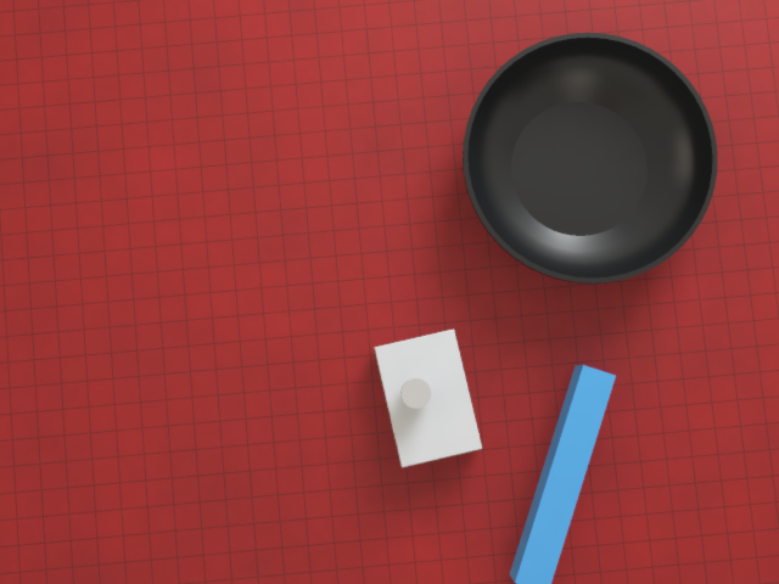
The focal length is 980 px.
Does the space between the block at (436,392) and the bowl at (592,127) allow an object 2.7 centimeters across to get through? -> yes
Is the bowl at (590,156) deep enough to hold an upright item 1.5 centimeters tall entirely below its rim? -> yes
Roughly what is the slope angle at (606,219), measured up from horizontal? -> 0 degrees
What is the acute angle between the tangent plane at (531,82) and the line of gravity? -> 52 degrees
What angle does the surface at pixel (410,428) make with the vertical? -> 90 degrees
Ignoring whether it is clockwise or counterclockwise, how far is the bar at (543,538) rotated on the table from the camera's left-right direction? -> 72 degrees
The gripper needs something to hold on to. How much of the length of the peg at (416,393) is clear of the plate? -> 1.9 centimeters
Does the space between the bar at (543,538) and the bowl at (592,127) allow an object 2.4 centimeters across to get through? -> yes
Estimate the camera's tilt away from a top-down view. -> 5 degrees
